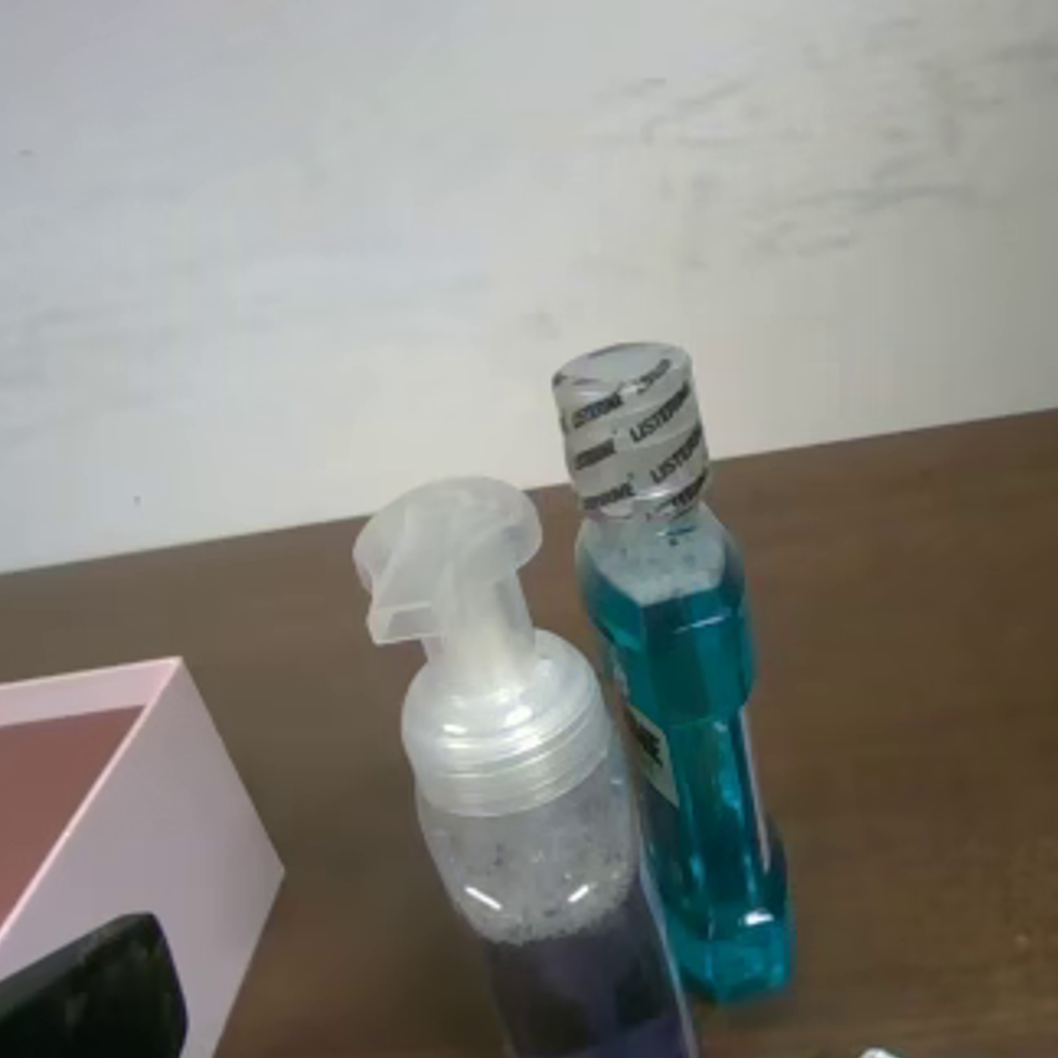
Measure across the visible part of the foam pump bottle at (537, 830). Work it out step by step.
Actual size ~ 4.0 cm
Edges: (433, 858), (629, 807)
Apparent size = sqrt((629 - 433)**2 + (858 - 807)**2) = 203 px
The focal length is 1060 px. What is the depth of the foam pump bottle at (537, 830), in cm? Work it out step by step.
Depth = focal length * actual size / apparent size = 1060 * 4.0 / 203 = 20.9 cm
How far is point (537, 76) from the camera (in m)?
0.53
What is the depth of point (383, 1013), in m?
0.31
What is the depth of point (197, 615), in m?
0.56
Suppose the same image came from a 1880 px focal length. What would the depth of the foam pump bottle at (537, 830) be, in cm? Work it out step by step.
Depth = focal length * actual size / apparent size = 1880 * 4.0 / 203 = 37.0 cm
